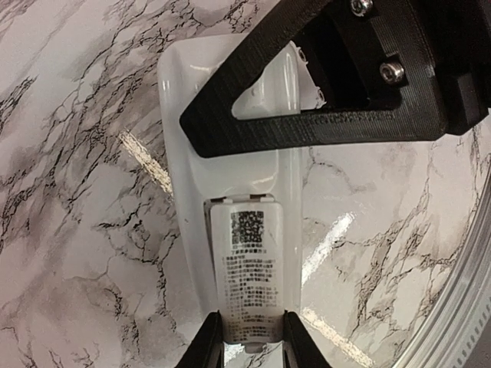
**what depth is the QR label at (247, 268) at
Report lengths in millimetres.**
84 millimetres

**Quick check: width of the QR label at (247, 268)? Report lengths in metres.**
0.024 metres

